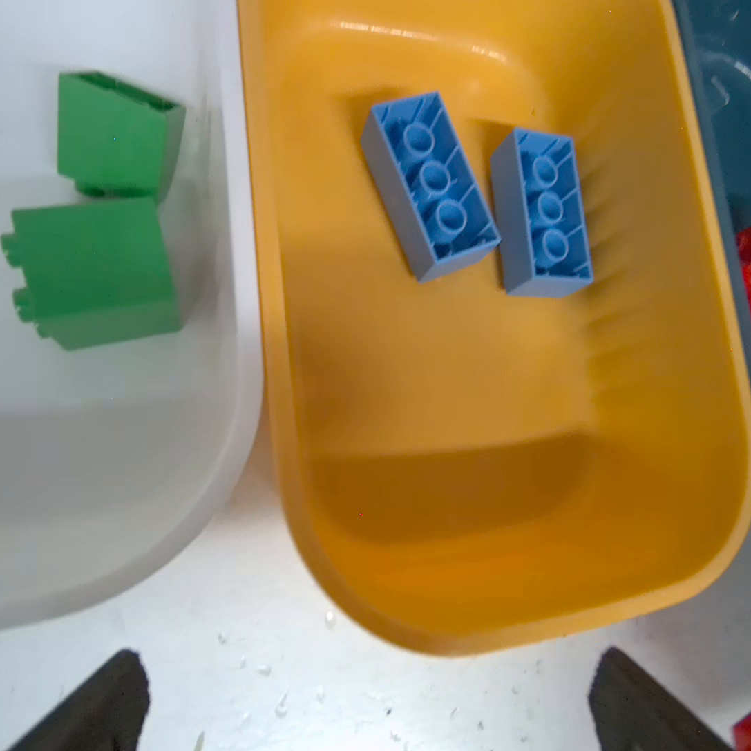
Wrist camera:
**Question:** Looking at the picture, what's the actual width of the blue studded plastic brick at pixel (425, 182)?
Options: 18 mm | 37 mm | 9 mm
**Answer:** 37 mm

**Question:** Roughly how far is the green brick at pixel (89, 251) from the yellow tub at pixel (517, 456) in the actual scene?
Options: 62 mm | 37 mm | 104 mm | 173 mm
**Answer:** 173 mm

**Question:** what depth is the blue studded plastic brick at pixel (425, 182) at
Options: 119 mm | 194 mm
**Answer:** 194 mm

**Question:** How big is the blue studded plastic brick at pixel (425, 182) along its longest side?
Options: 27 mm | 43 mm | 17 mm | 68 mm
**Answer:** 68 mm

